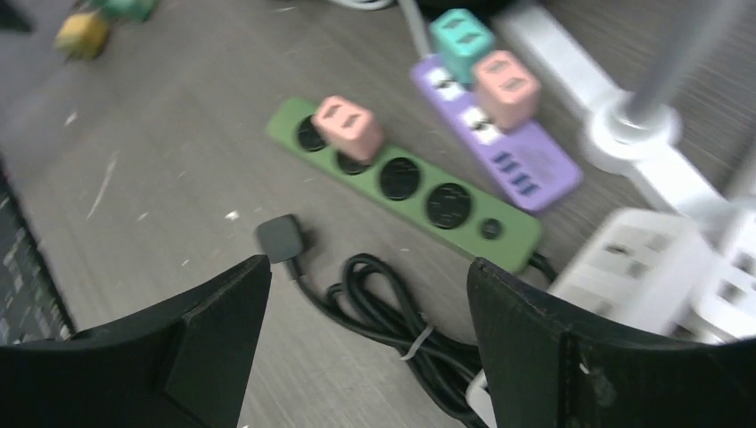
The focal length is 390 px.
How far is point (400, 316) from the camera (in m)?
0.289
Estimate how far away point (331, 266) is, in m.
0.328
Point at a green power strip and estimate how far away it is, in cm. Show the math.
Position in the image: (419, 191)
Opposite edges: (389, 209), (418, 156)
Apparent size = sqrt((418 - 389)^2 + (209 - 156)^2) = 60 px
Actual size: about 4.8 cm
Distance = focal length * actual size / apparent size = 390 * 4.8 / 60 = 31.2 cm
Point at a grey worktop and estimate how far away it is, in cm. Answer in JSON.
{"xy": [169, 125], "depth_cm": 42.1}
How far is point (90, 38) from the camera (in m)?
0.471
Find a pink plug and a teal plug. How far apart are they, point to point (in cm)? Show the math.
Pink plug: at (349, 127), depth: about 27.3 cm
Teal plug: at (461, 34), depth: about 27.3 cm
Gap across the image: about 10.4 cm
Depth gap = 27.3 - 27.3 = 0.0 cm
Straight-line distance = sqrt(gap across the image^2 + depth gap^2) = sqrt(10.4^2 + 0.0^2) = 10.4 cm
